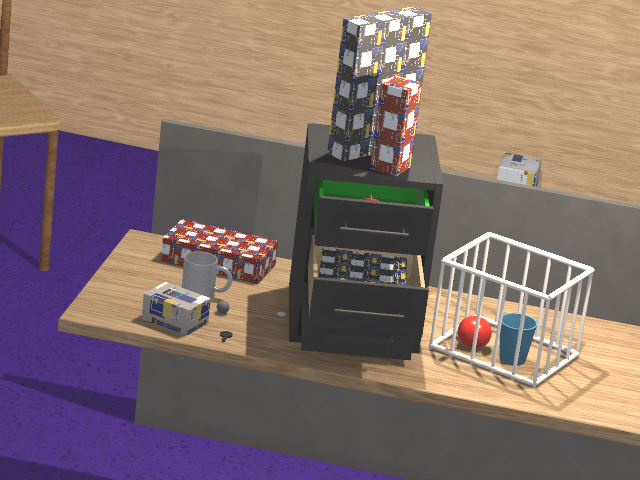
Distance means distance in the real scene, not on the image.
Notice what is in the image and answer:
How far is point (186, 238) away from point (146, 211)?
191.6 centimetres

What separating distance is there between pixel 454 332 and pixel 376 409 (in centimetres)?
81.9

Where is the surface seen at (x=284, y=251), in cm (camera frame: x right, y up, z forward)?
(-8.6, -2.8, 546.5)

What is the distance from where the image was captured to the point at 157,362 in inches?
222.56

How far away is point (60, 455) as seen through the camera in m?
5.542

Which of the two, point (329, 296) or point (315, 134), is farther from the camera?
point (315, 134)

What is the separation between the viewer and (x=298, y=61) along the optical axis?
7.211 meters

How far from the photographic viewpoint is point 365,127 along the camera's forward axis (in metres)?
4.723

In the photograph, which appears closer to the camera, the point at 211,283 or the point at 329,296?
the point at 329,296

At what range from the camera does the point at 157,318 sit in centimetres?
479.8

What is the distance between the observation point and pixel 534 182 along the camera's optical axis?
6948mm

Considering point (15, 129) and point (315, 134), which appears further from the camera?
point (15, 129)

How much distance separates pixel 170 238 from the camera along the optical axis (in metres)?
5.076

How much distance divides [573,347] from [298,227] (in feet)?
2.153

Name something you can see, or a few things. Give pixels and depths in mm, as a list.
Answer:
- box [176, 308]: 4763 mm
- cup [512, 336]: 4780 mm

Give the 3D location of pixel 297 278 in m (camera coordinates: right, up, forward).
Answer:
(-0.047, -0.081, 4.741)

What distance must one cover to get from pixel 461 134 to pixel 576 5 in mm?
567

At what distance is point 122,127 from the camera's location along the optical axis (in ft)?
24.484
